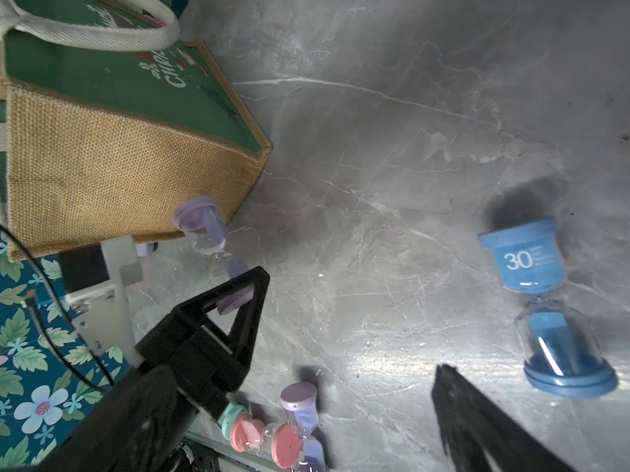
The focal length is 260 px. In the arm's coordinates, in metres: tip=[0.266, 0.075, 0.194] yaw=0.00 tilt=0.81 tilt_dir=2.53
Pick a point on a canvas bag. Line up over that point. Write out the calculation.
Canvas bag: at (119, 176)
Where the gripper would land: (432, 285)
Error right in the image ≈ -0.248 m
Error up in the image ≈ 0.094 m
Image right, in the arm's axes = (cos(yaw), sin(yaw)) = (cos(0.00), sin(0.00)) = (1.000, 0.000)
Image up, in the arm's axes = (-sin(yaw), cos(yaw)) = (0.000, 1.000)
Move = error right · image right + error up · image up = -0.248 · (1.000, 0.000) + 0.094 · (0.000, 1.000) = (-0.248, 0.094) m
Target = tip + move = (0.266, 0.075) + (-0.248, 0.094) = (0.018, 0.169) m
Length of the move = √((-0.248)² + 0.094²) = 0.265 m
Already lined up (within 0.02 m)? 0.265 ≥ 0.02, so no
